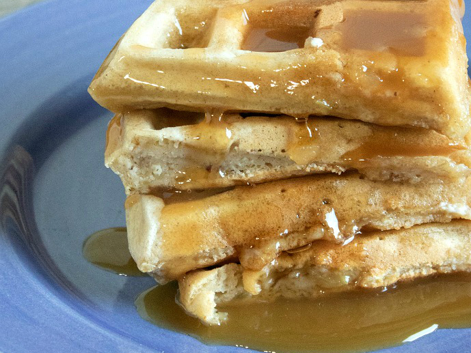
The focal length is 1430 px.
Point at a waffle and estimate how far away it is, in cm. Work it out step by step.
Position in the image: (305, 35)
Opposite edges: (112, 51), (460, 22)
Size in the image = √((460 - 112)² + (51 - 22)²) = 349 px
Real size ≈ 9.3 cm
Distance = focal length × real size / size in the image = 1430 × 9.3 / 349 = 38.1 cm
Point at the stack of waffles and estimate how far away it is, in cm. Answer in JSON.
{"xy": [303, 123], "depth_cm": 37.5}
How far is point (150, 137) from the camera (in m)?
0.37
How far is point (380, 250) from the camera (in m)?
0.39
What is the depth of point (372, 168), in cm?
38.0
